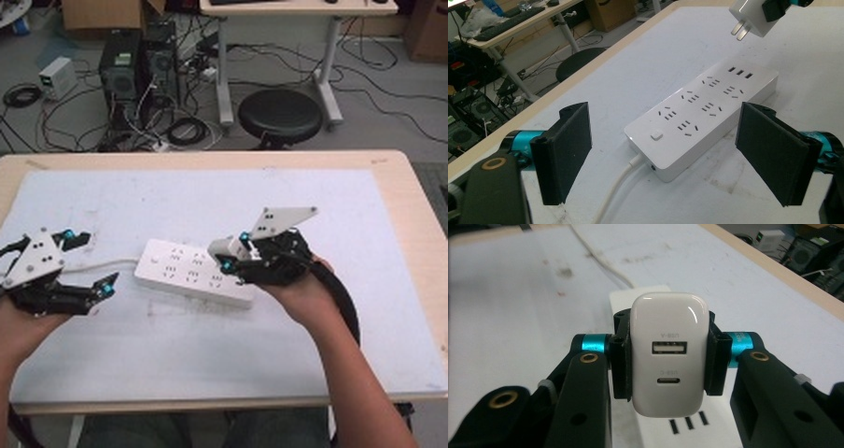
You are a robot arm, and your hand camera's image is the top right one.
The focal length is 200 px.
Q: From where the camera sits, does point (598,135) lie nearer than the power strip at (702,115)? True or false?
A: false
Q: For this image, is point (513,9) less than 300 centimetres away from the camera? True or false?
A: true
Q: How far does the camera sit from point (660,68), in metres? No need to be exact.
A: approximately 0.41 metres
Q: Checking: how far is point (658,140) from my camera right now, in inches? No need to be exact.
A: approximately 9 inches
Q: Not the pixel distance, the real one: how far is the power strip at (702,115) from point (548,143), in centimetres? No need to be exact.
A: approximately 21 centimetres
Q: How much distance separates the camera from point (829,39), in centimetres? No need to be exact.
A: approximately 35 centimetres
